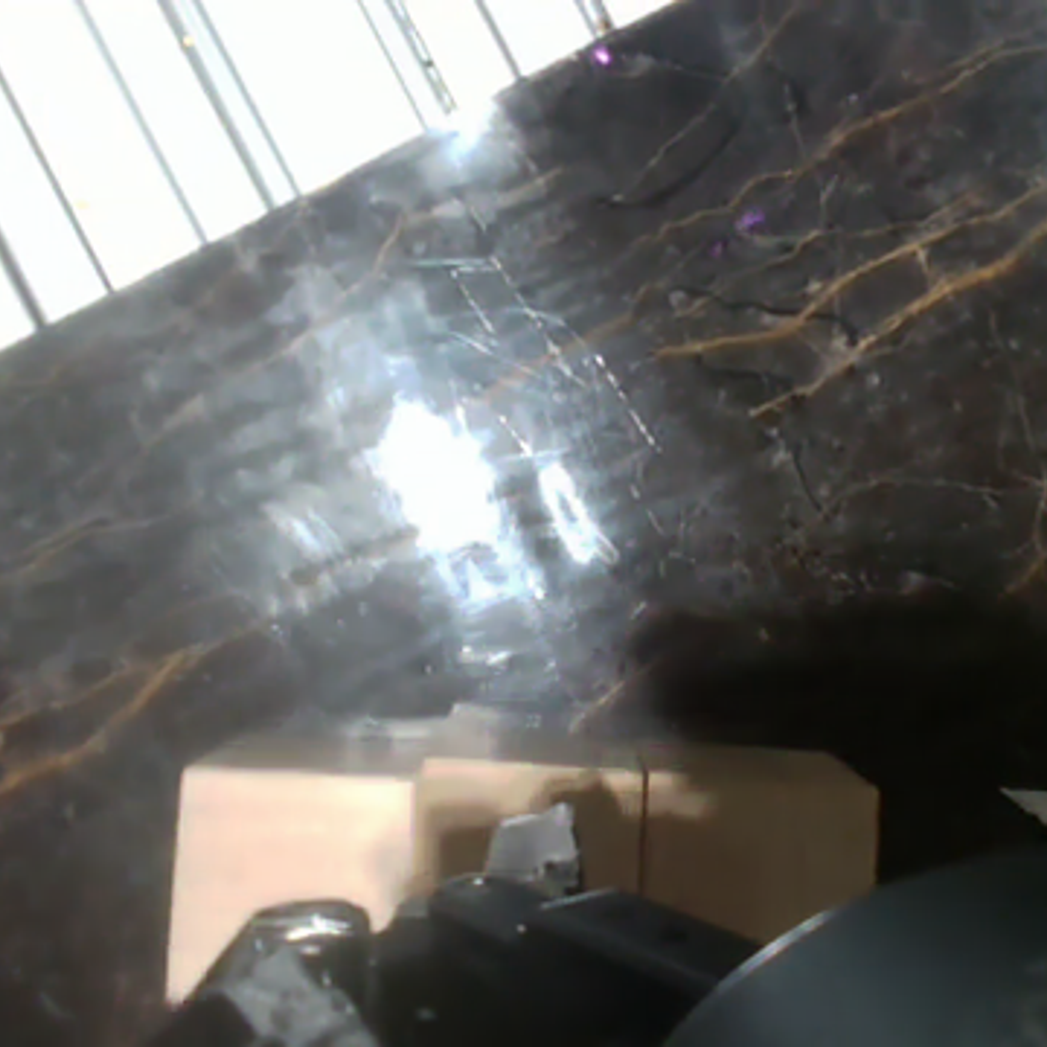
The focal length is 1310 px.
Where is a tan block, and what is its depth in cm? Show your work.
Position in the image: (760, 824)
Opposite edges: (644, 843), (876, 843)
Span in the image = 876 - 644 = 232 px
Real span ≈ 4.9 cm
Depth = focal length × real span / span in the image = 1310 × 4.9 / 232 = 27.7 cm
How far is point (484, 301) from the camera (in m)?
0.331
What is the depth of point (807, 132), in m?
0.333
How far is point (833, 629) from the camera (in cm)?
32.9
